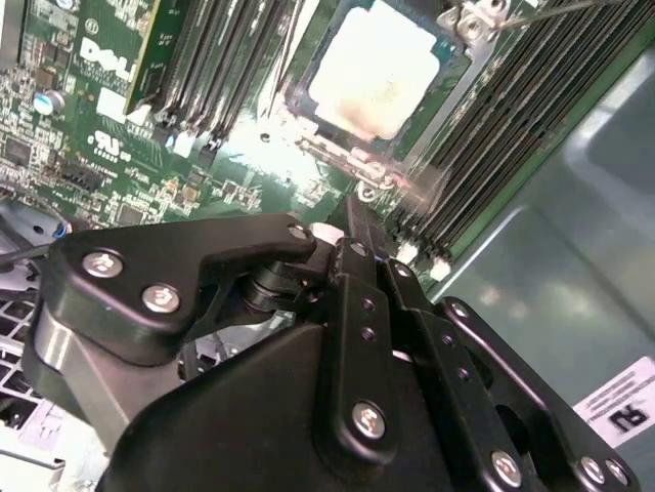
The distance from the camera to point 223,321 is 0.103m.
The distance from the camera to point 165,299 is 0.069m.
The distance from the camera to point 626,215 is 0.144m.
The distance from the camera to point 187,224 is 0.092m.
